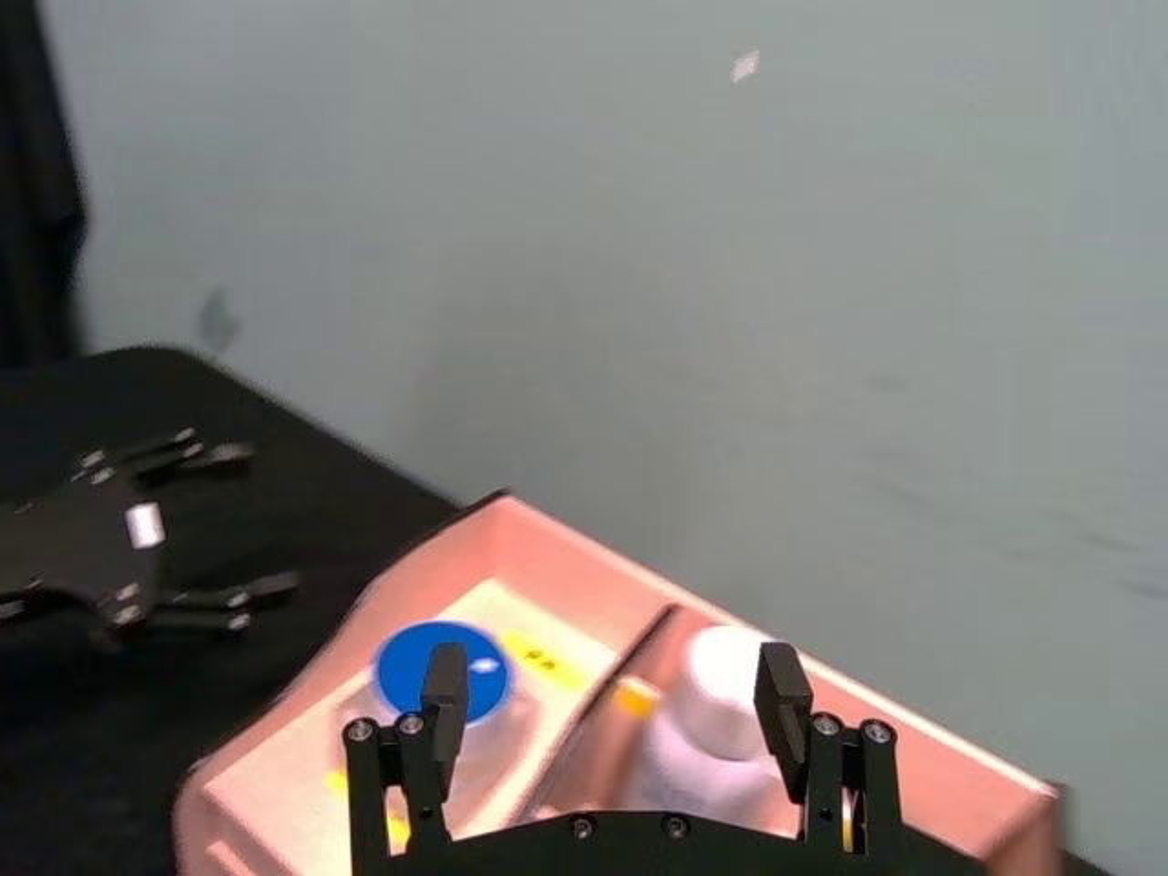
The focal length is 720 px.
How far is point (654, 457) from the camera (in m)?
0.50
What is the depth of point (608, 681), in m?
0.29
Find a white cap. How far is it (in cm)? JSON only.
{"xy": [712, 701], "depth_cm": 21.7}
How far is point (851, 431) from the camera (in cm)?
42.3
